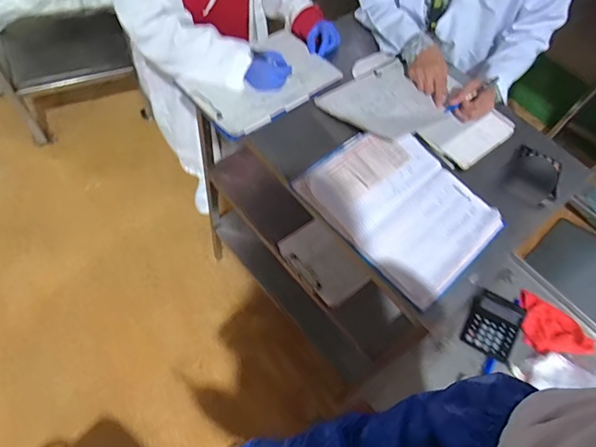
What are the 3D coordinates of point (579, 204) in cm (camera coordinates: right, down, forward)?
(159.4, -10.6, 231.9)

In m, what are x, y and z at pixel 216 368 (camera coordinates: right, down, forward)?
(-0.316, 0.559, 1.610)

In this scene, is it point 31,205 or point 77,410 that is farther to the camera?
point 31,205

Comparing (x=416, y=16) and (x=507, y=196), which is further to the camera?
(x=416, y=16)

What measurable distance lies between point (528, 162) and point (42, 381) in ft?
5.589

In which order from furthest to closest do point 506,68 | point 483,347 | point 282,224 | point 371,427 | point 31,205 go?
point 31,205 → point 282,224 → point 506,68 → point 483,347 → point 371,427

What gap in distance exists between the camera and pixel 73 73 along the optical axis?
6.583ft

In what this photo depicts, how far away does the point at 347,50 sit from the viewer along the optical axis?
3.727ft

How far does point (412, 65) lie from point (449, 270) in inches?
20.52

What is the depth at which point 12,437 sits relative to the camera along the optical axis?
4.712ft

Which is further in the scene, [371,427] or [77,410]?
[77,410]

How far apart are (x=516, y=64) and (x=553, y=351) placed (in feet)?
2.345

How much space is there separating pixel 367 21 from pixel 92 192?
153.7 cm

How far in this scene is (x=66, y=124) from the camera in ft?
7.187

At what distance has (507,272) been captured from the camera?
104.7 centimetres

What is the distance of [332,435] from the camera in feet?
1.903

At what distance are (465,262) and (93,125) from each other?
81.43 inches

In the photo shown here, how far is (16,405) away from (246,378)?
80.1cm

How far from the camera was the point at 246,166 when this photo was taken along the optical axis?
124.0 centimetres

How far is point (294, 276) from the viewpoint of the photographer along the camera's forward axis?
1148 mm

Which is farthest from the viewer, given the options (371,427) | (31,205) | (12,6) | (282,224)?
(31,205)

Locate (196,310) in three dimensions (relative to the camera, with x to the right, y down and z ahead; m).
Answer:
(-0.415, 0.358, 1.706)

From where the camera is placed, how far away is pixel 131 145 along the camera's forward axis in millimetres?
2188
